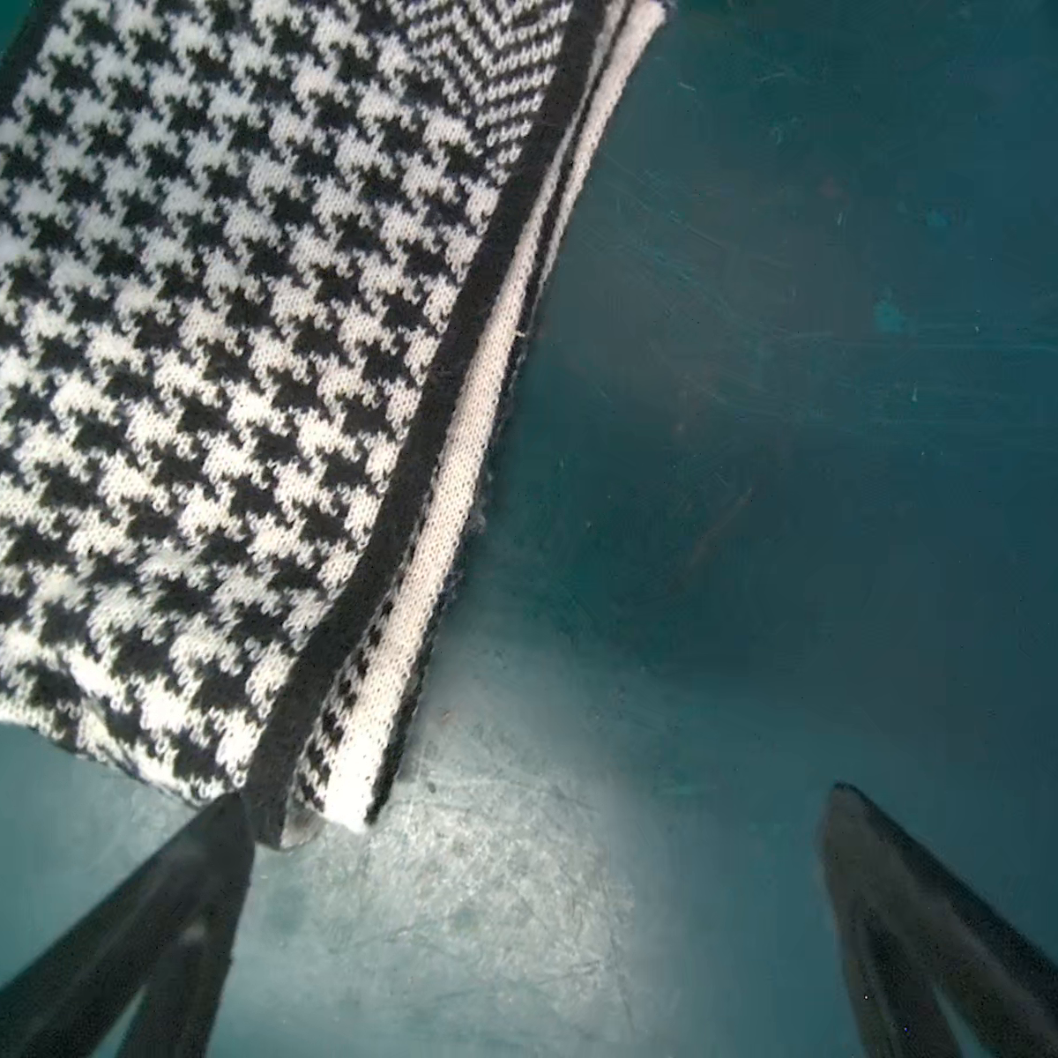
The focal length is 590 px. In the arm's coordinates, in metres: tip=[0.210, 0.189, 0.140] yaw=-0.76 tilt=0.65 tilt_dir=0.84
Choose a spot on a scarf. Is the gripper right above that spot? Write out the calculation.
Scarf: pixel (152, 367)
Going straight down, the gripper lands at: (530, 723)
Error right in the image ~ -0.141 m
Error up in the image ~ 0.120 m
Image right, in the arm's axes = (cos(yaw), sin(yaw)) = (cos(-0.76), sin(-0.76)) = (0.725, -0.689)
Image up, in the arm's axes = (-sin(yaw), cos(yaw)) = (0.689, 0.725)
Move = error right * image right + error up * image up = -0.141 * (0.725, -0.689) + 0.120 * (0.689, 0.725) = (-0.020, 0.184) m
New position = tip + move = (0.210, 0.189) + (-0.020, 0.184) = (0.190, 0.373) m
Distance to move = sqrt((-0.020)**2 + 0.184**2) = 0.185 m
Lined up (within 0.02 m)? 0.185 >= 0.02, so no
